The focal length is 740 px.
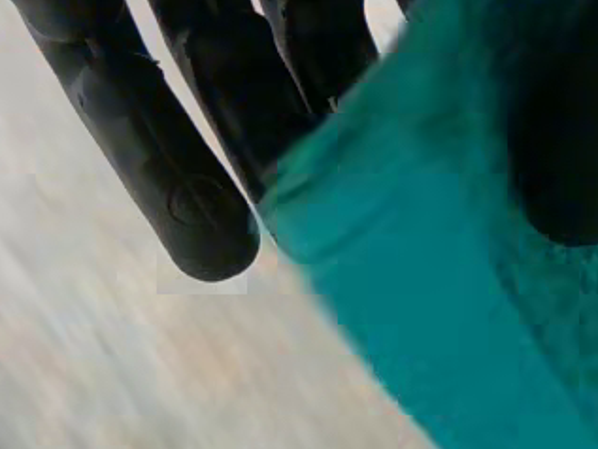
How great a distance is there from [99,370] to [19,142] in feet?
0.599

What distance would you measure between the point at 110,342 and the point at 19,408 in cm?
8.8

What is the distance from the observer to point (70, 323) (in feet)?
1.880

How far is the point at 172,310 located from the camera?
0.554m

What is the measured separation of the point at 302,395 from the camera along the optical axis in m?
0.529

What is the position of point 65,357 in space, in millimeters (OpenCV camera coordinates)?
(-172, 100, 573)

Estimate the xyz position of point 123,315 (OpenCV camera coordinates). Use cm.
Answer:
(-12.7, 6.8, 56.2)

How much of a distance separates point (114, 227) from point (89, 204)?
2.6 cm

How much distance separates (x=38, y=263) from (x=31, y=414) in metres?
0.114

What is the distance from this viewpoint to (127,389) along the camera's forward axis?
559mm

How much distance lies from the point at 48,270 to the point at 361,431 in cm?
26.2

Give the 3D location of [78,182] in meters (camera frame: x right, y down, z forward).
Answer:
(-0.161, -0.031, 0.579)

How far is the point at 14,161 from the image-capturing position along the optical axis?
0.593 m

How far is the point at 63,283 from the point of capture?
0.576 m

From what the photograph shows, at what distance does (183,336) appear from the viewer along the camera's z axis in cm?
55.1

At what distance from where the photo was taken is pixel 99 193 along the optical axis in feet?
1.881

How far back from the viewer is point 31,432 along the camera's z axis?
1.892 feet

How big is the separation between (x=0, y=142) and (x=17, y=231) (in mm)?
69
